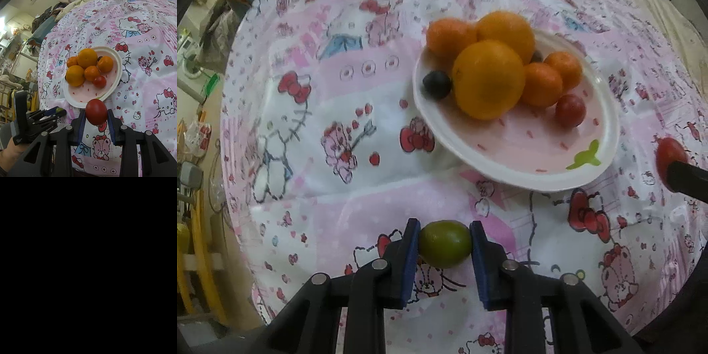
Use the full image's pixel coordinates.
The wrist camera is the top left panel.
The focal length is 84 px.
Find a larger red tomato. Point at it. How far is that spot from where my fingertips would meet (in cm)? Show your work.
Where the fingertips would meet: pixel (97, 113), depth ≈ 12.9 cm
Larger red tomato: pixel (96, 113), depth ≈ 10.8 cm
Ahead = object depth − fingertip depth = 10.8 − 12.9 = -2.1 cm
Right of the fingertips ≈ -0.1 cm
Down from the fingertips ≈ -0.6 cm
Distance = √(ahead² + right² + down²) = √((-2.1)² + (-0.1)² + (-0.6)²) = 2.2 cm
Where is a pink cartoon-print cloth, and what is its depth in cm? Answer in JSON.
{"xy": [161, 68], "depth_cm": 14.8}
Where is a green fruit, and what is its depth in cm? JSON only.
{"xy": [59, 109], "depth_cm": 24.2}
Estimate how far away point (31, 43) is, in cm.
38.0
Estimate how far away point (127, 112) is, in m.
0.162
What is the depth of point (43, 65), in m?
0.442
